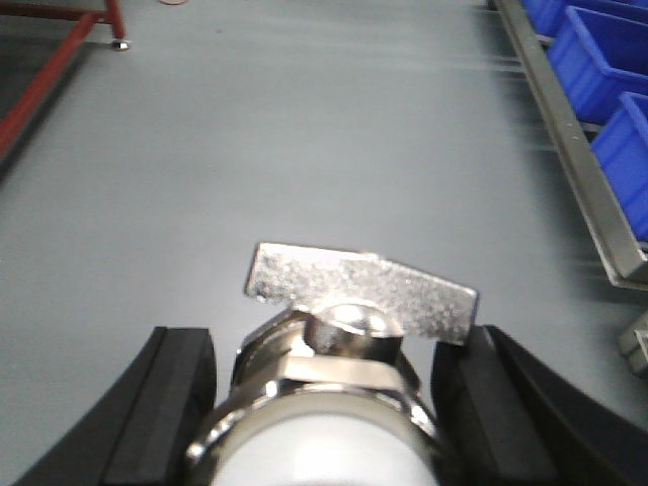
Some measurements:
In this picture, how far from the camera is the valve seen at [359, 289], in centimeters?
~10.6 centimeters
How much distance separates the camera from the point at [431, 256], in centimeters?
~141.9 centimeters
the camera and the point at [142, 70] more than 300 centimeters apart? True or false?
False
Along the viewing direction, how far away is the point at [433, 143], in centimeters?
~181.9 centimeters
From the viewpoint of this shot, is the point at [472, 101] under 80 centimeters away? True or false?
False
